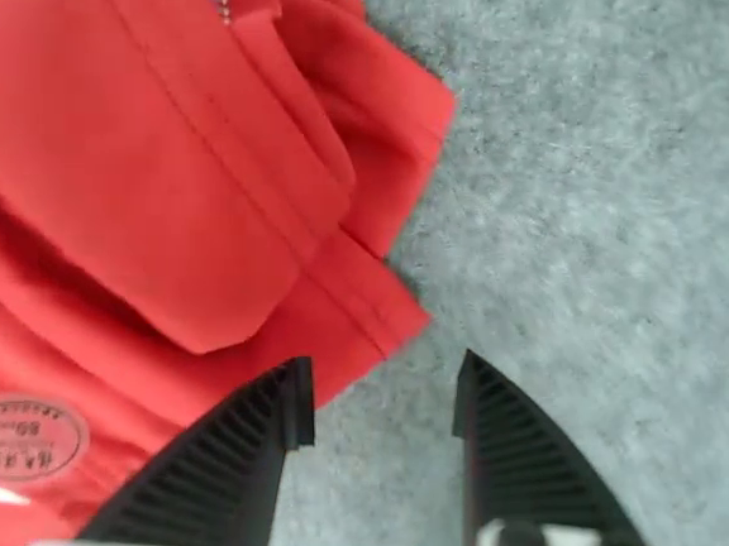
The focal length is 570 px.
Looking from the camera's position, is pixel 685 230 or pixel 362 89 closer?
pixel 362 89

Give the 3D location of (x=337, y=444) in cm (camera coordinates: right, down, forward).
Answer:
(-0.9, 5.8, 19.4)

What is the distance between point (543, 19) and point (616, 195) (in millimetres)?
53

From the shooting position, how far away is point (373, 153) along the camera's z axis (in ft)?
0.510

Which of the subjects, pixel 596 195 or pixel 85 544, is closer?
pixel 85 544

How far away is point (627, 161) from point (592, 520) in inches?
4.51

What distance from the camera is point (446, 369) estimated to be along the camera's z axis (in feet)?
0.609

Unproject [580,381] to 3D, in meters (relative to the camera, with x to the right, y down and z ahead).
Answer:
(0.069, 0.035, 0.186)

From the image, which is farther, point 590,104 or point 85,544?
point 590,104

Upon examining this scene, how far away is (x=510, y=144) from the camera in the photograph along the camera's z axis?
16.4 cm

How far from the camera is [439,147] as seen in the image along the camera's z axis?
0.540 ft

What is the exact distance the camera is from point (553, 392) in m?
0.188

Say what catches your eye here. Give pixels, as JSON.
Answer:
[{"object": "round printed label", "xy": [15, 436]}]

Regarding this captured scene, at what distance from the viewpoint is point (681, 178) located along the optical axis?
0.541 ft

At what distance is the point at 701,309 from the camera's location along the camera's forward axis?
6.99 inches

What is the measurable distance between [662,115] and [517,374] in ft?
0.284

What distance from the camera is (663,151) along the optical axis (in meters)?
0.163

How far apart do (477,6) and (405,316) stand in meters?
0.088
